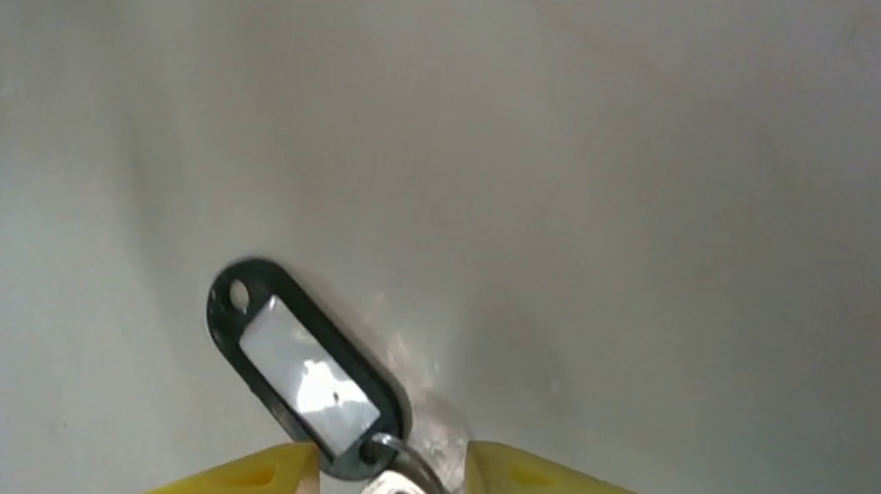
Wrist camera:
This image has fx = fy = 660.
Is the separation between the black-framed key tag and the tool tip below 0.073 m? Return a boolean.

True

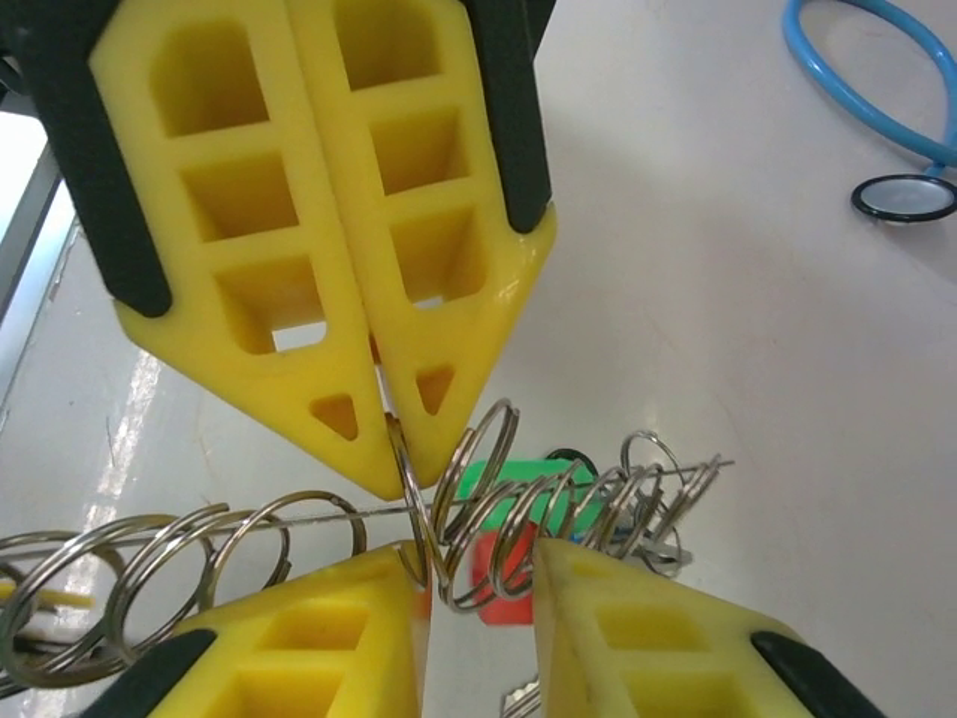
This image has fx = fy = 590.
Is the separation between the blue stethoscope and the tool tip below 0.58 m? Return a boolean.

True

